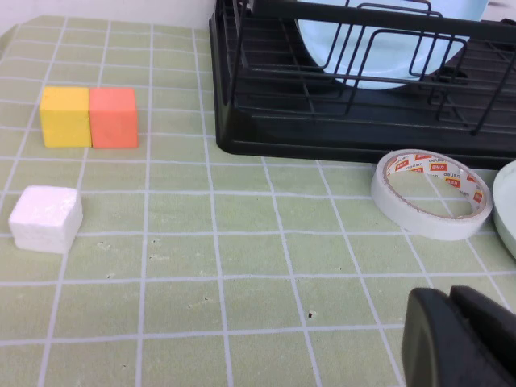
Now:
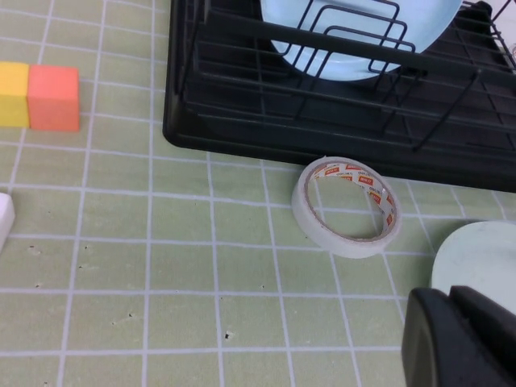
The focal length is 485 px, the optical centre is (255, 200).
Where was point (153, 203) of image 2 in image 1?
[215, 200]
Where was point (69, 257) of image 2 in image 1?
[138, 250]
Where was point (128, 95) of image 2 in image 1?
[180, 117]
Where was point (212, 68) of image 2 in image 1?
[258, 86]
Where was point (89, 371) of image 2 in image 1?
[169, 352]
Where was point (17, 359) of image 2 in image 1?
[93, 344]
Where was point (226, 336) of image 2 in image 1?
[310, 315]
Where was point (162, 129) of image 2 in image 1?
[216, 141]
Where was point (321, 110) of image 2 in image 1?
[370, 109]
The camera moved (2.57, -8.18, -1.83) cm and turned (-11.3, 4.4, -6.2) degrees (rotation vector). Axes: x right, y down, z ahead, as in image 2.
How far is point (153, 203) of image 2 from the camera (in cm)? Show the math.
In image 1: (215, 200)
Lens distortion: small
With the camera's turn undone = (215, 200) rotated by (11.3, -4.4, 6.2) degrees = (181, 96)
Disparity in y = 96 − 203 = -107 px
Pixels from centre = 96 − 200 = -104 px
Depth = (focal length × move down − pixels from centre × move ahead) ÷ disparity = (485 × (-8.18) − (-104) × (-1.83)) ÷ (-107) = (-3967.3 − 190.32) ÷ (-107) = -4157.62 ÷ (-107) = 38.9 cm
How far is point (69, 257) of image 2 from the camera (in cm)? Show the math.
In image 1: (138, 250)
Lens distortion: small
With the camera's turn undone = (138, 250) rotated by (11.3, -4.4, 6.2) degrees = (98, 139)
Disparity in y = 139 − 257 = -118 px
Pixels from centre = 139 − 200 = -61 px
Depth = (focal length × move down − pixels from centre × move ahead) ÷ disparity = (485 × (-8.18) − (-61) × (-1.83)) ÷ (-118) = (-3967.3 − 111.63) ÷ (-118) = -4078.93 ÷ (-118) = 34.6 cm
